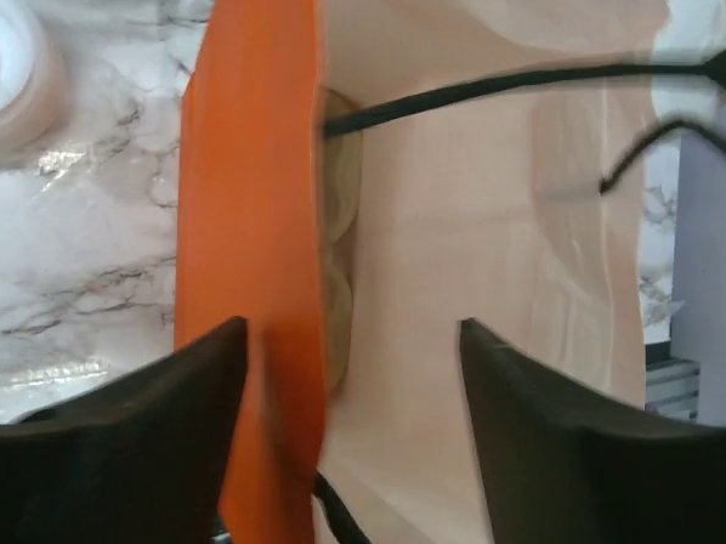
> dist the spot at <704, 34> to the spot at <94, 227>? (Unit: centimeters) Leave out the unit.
36.2
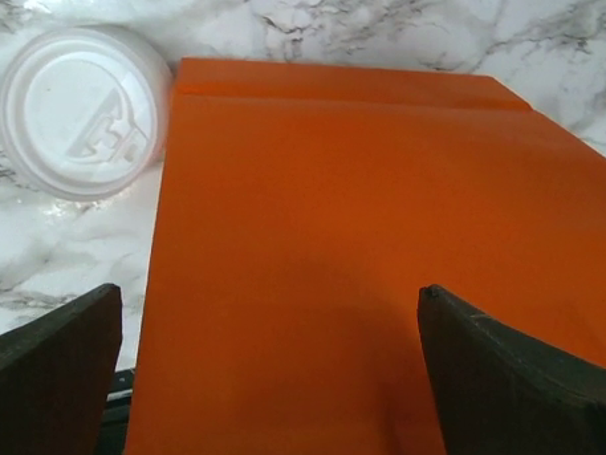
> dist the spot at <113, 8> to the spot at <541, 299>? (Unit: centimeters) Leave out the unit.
29.5
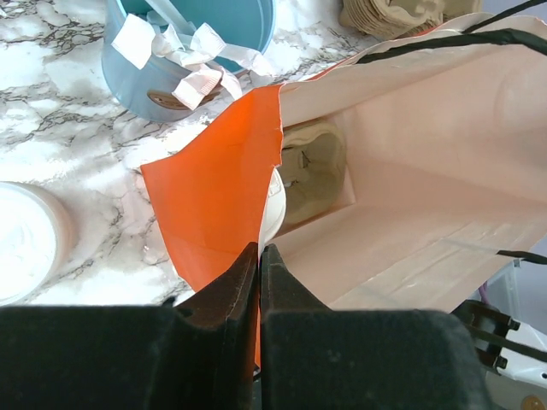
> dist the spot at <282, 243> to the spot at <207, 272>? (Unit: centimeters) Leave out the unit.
14.3
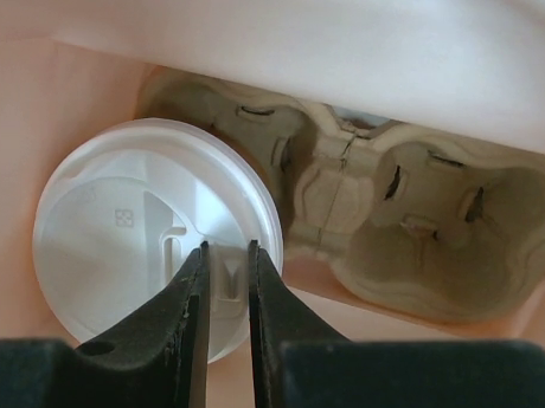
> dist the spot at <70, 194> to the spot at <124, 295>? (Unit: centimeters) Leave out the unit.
3.8
